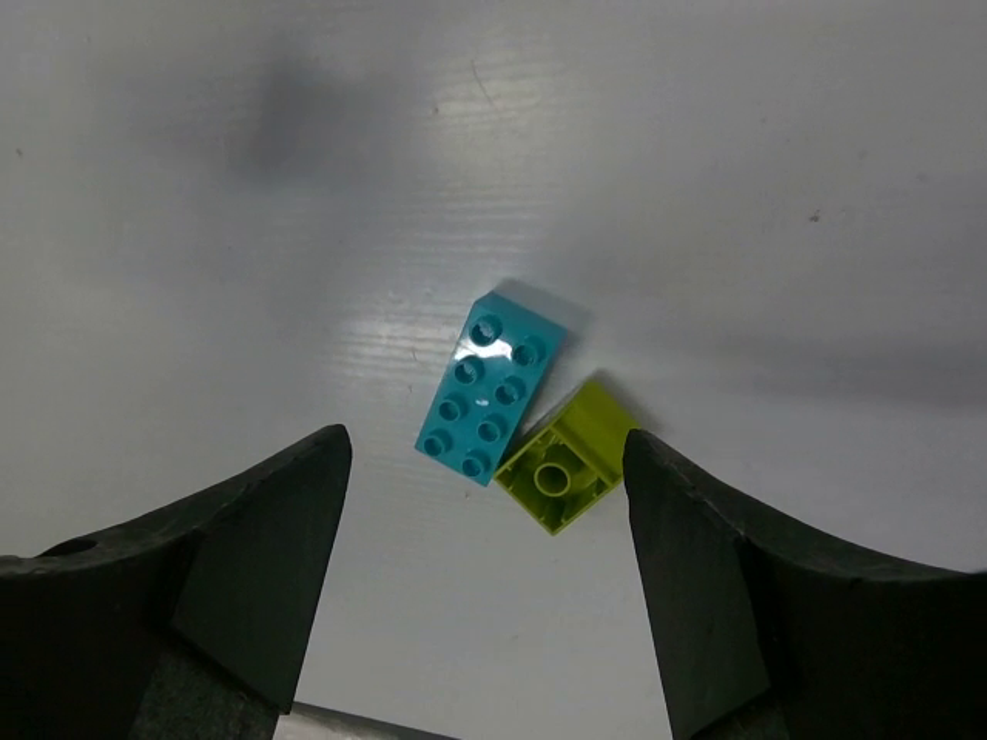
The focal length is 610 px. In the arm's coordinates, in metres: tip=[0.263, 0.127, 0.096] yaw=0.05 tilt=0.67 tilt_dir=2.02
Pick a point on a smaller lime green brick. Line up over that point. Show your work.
Smaller lime green brick: pixel (566, 466)
Going straight down, the gripper lands at: (546, 374)
Error right in the picture: about 0.007 m
Error up in the picture: about -0.033 m
Picture right, in the arm's axes = (cos(yaw), sin(yaw)) = (cos(0.05), sin(0.05)) = (0.999, 0.050)
Picture up, in the arm's axes = (-sin(yaw), cos(yaw)) = (-0.050, 0.999)
Move = error right * picture right + error up * picture up = 0.007 * (0.999, 0.050) + (-0.033) * (-0.050, 0.999) = (0.009, -0.033) m
Goal = tip + move = (0.263, 0.127) + (0.009, -0.033) = (0.272, 0.094) m
Length of the move = sqrt(0.009^2 + (-0.033)^2) = 0.034 m
Lined up to begin with (within 0.02 m)? 0.034 >= 0.02, so no
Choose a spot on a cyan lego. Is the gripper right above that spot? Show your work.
Cyan lego: pixel (505, 350)
Going straight down, the gripper lands at: (546, 374)
Error right in the picture: about -0.015 m
Error up in the picture: about 0.007 m
Picture right, in the arm's axes = (cos(yaw), sin(yaw)) = (cos(0.05), sin(0.05)) = (0.999, 0.050)
Picture up, in the arm's axes = (-sin(yaw), cos(yaw)) = (-0.050, 0.999)
Move = error right * picture right + error up * picture up = -0.015 * (0.999, 0.050) + 0.007 * (-0.050, 0.999) = (-0.015, 0.006) m
Goal = tip + move = (0.263, 0.127) + (-0.015, 0.006) = (0.248, 0.133) m
Length of the move = sqrt((-0.015)^2 + 0.006^2) = 0.016 m
Lined up (within 0.02 m)? 0.016 < 0.02, so yes
